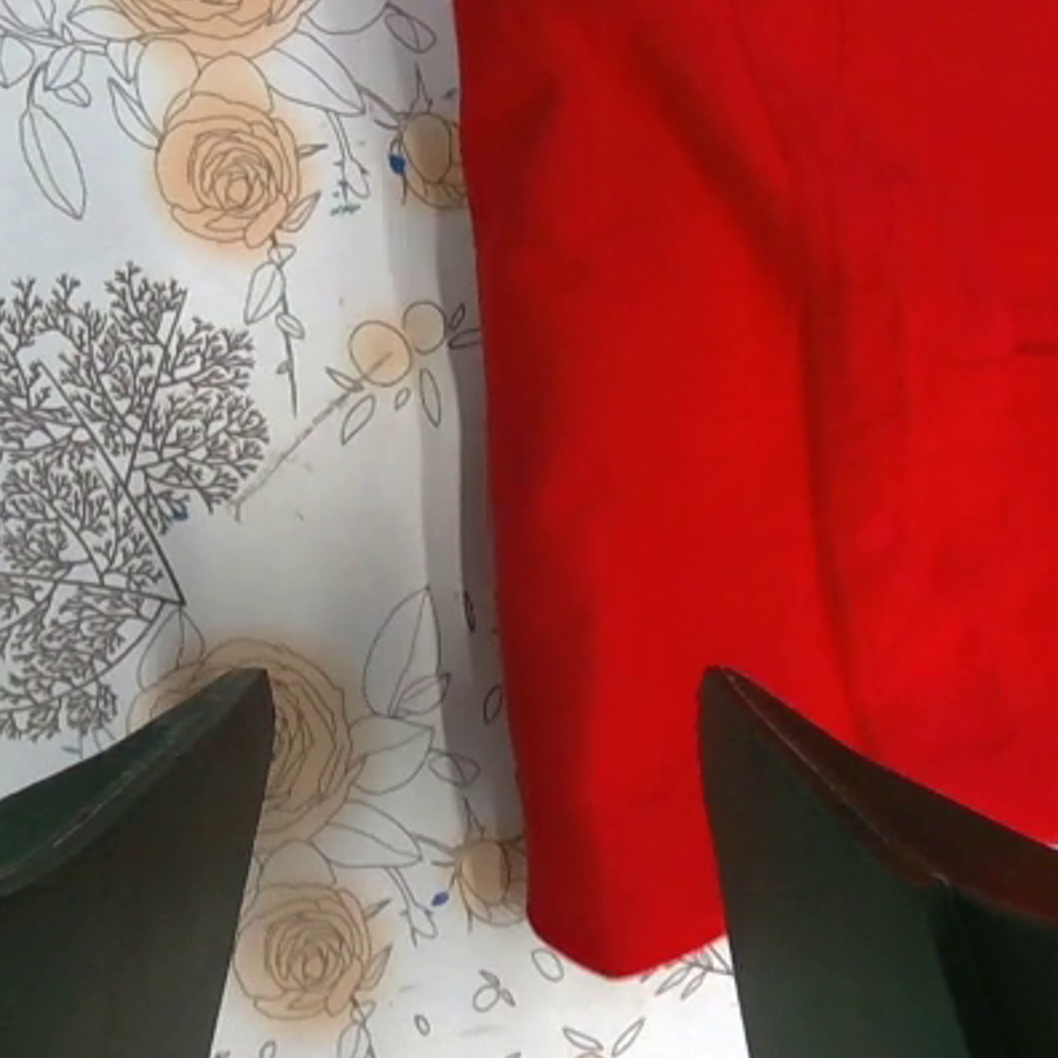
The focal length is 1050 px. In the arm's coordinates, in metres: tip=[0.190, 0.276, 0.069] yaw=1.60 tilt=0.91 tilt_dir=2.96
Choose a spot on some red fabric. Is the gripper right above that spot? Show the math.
Red fabric: at (912, 228)
Where the gripper would land: (409, 662)
Offset right in the picture: about 0.103 m
Offset up in the picture: about 0.089 m
Picture right, in the arm's axes = (cos(yaw), sin(yaw)) = (cos(1.60), sin(1.60)) = (-0.029, 1.000)
Picture up, in the arm's axes = (-sin(yaw), cos(yaw)) = (-1.000, -0.029)
Move = offset right * picture right + offset up * picture up = 0.103 * (-0.029, 1.000) + 0.089 * (-1.000, -0.029) = (-0.092, 0.100) m
New position = tip + move = (0.190, 0.276) + (-0.092, 0.100) = (0.098, 0.376) m
Length of the move = sqrt((-0.092)^2 + 0.100^2) = 0.136 m
Lined up (within 0.02 m)? 0.136 >= 0.02, so no
